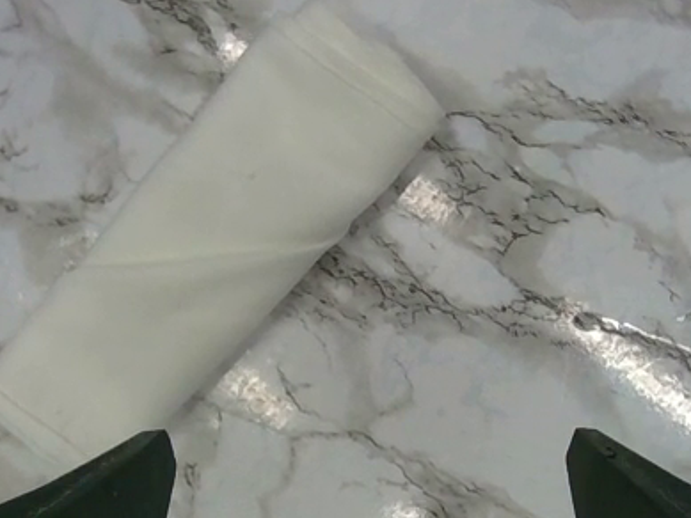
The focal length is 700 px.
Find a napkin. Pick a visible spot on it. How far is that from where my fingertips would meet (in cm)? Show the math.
Where the fingertips would meet: pixel (367, 447), depth ≈ 14.9 cm
Napkin: pixel (317, 119), depth ≈ 31.2 cm
Forward = object depth - fingertip depth = 31.2 - 14.9 = 16.3 cm
Right of the fingertips ≈ -2.9 cm
Down from the fingertips ≈ -12.5 cm
Total distance = √(forward² + right² + down²) = √(16.3² + (-2.9)² + (-12.5)²) = 20.7 cm
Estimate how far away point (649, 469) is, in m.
0.117
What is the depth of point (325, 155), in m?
0.314
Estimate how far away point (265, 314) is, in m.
0.343
